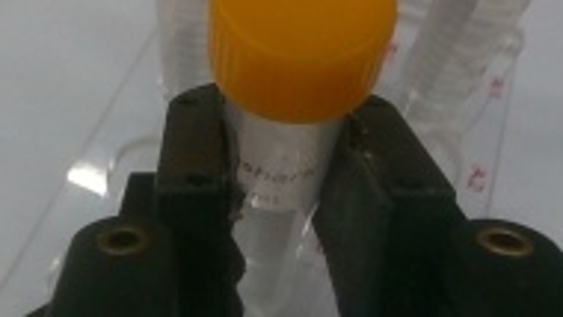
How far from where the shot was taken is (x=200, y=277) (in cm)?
7.9

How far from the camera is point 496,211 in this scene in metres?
0.212

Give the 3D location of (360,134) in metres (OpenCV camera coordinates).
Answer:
(0.010, -0.003, 0.088)

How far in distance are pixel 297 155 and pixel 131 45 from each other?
161 mm

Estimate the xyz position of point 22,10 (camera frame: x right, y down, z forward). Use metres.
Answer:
(-0.097, -0.055, 0.228)

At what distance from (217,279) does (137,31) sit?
0.553 feet

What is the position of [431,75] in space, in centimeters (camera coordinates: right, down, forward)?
(3.0, -1.7, 13.6)

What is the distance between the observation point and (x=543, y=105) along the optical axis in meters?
0.233

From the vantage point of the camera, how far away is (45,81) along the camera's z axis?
214 mm

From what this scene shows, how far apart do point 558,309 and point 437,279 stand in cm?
1.7

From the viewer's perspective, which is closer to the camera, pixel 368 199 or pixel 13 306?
pixel 368 199

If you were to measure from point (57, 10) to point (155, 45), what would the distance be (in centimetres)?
4.1

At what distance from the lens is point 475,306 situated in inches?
2.63

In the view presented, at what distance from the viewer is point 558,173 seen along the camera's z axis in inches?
8.70

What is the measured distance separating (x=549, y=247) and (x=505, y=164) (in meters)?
0.153

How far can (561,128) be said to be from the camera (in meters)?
0.229

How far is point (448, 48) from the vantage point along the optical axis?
0.130 metres

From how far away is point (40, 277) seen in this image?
18.3 centimetres

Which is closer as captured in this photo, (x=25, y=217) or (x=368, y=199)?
(x=368, y=199)
